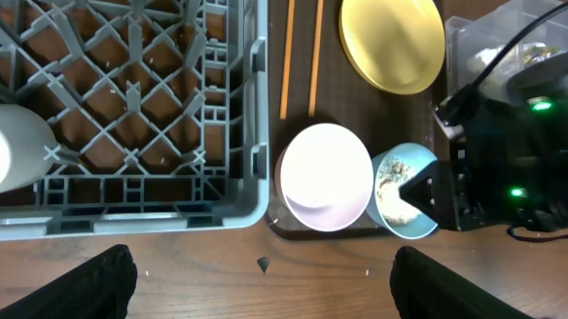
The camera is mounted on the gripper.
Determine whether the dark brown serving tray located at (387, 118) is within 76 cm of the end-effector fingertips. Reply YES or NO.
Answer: YES.
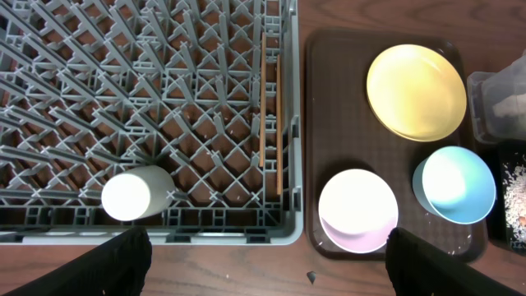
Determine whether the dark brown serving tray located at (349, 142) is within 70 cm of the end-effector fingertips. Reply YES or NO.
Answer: YES.
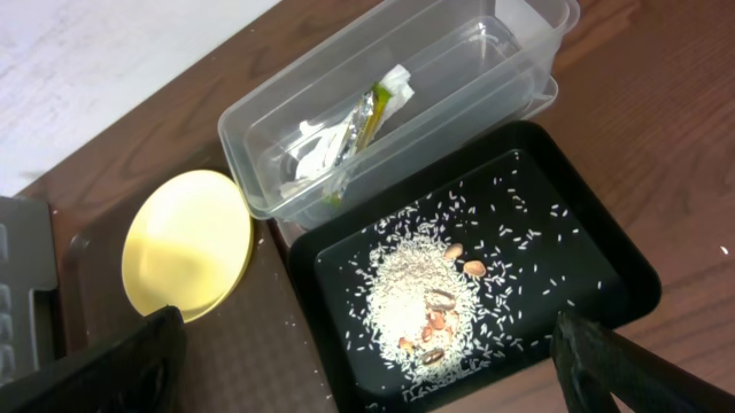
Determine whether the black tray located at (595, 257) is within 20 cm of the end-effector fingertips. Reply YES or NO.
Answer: NO.
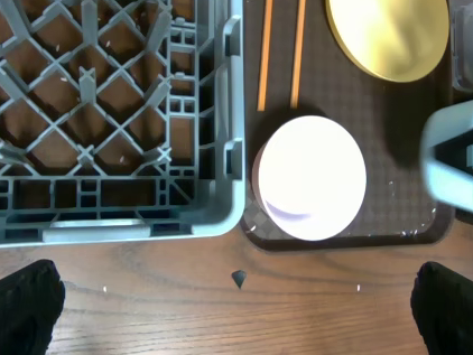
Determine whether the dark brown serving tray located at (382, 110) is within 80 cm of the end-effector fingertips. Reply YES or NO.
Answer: YES.
